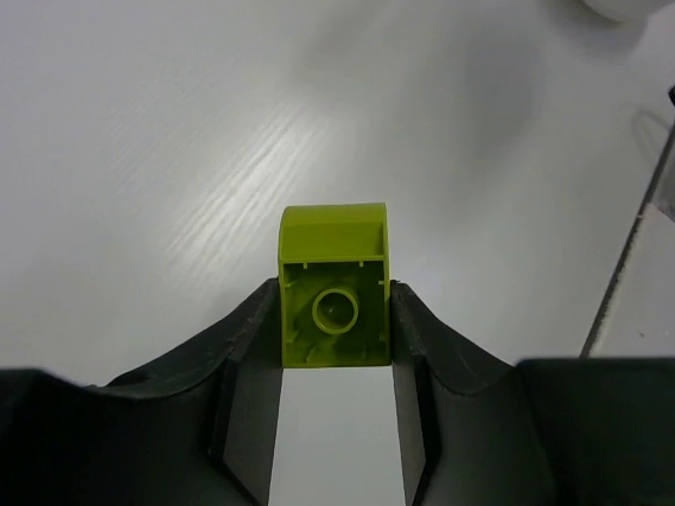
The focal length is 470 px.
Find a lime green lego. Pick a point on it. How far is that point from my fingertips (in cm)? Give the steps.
Where the fingertips would meet: pixel (338, 293), depth ≈ 14.9 cm
Lime green lego: pixel (332, 245), depth ≈ 13.3 cm
Forward = object depth - fingertip depth = 13.3 - 14.9 = -1.6 cm
Right of the fingertips ≈ -0.1 cm
Down from the fingertips ≈ -1.5 cm
Total distance = √(forward² + right² + down²) = √((-1.6)² + (-0.1)² + (-1.5)²) = 2.2 cm
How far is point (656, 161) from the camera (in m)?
0.47
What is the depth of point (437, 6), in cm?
39.5
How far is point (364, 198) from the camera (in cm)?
34.3
